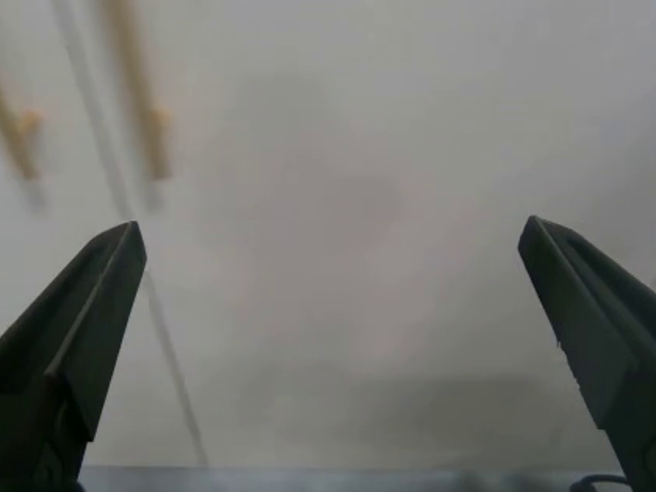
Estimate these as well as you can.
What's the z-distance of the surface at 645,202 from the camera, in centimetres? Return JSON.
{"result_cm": 36.2}
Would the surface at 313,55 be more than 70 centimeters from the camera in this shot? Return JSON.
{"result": false}
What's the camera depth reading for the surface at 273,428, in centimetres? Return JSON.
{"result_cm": 57.6}
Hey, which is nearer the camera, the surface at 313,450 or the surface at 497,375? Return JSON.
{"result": "surface at 497,375"}
